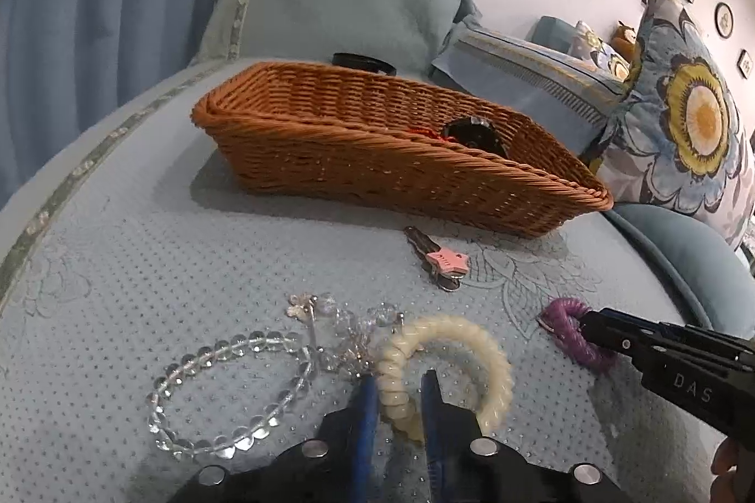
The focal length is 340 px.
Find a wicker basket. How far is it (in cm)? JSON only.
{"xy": [296, 129], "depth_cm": 14.6}
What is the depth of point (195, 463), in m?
0.092
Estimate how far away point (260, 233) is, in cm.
17.7
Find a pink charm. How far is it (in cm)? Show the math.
Location: (451, 263)
Endpoints: (426, 255), (468, 270)
Apparent size = sqrt((468 - 426)^2 + (270 - 255)^2) = 45 px
Real size ≈ 2.5 cm
Distance from the camera = focal length * real size / apparent size = 340 * 2.5 / 45 = 18.9 cm
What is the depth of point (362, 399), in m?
0.102
